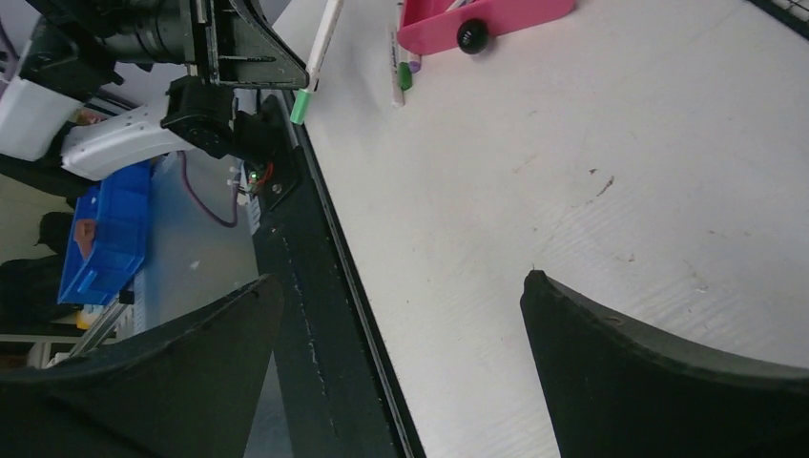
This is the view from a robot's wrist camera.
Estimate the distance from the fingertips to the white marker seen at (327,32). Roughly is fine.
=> About 29 centimetres.
